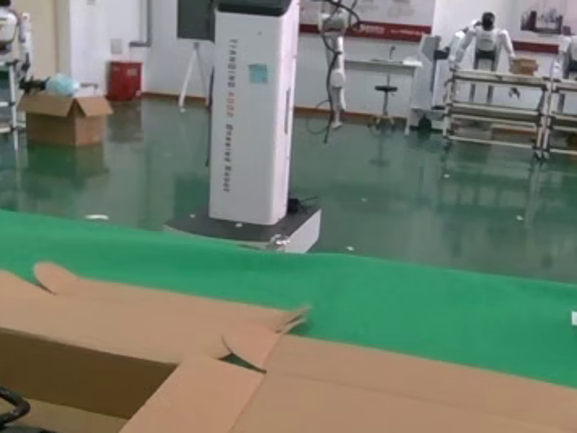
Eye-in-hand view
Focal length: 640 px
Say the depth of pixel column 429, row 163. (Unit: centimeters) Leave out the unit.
528
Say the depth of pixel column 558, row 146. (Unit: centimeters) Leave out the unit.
582
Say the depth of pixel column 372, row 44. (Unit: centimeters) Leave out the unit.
661
